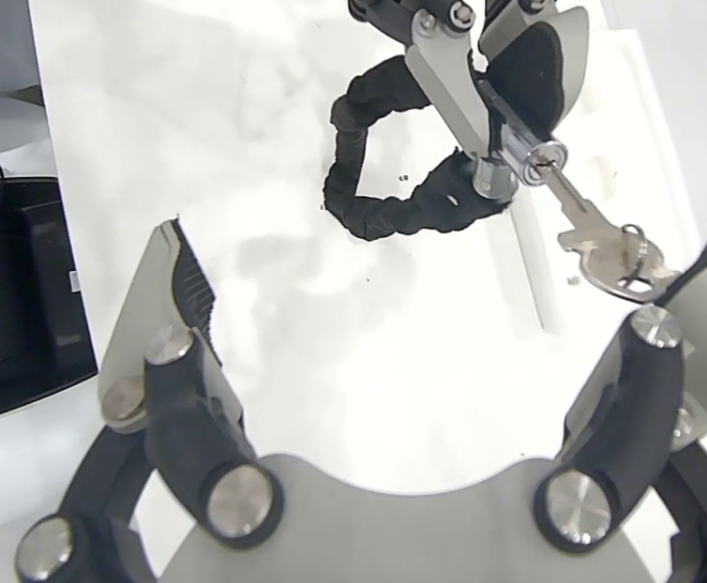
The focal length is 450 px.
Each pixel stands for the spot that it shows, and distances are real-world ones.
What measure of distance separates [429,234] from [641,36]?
52.00 inches

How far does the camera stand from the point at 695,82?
3.924 feet

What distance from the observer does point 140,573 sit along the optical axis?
0.263 feet

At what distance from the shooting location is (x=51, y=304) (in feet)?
2.38

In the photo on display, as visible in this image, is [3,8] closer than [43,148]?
Yes

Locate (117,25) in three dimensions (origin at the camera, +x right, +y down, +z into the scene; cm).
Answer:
(-21.4, -23.3, 38.6)

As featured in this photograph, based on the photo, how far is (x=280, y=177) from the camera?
0.42m

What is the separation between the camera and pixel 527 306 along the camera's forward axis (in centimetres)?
47.1

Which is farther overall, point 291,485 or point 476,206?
point 476,206

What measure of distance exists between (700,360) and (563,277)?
15.46 inches

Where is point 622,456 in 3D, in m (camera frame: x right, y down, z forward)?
(0.040, 0.025, 0.067)

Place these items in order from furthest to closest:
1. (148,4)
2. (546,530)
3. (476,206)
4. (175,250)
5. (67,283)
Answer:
1. (67,283)
2. (148,4)
3. (476,206)
4. (175,250)
5. (546,530)

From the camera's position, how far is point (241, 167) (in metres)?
0.41

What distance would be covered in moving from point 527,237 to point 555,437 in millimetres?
216

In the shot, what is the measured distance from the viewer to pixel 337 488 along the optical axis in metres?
0.07

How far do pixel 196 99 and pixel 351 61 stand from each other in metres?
0.15

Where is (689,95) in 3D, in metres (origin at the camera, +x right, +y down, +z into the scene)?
(1.078, -0.612, 1.193)

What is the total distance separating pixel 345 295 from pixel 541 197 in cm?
21.7

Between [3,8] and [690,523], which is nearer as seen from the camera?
[690,523]

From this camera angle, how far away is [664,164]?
449 millimetres

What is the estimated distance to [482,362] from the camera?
1.531 feet

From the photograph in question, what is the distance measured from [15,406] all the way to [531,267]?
645 mm

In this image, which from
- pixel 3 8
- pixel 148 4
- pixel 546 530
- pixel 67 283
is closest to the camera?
pixel 546 530
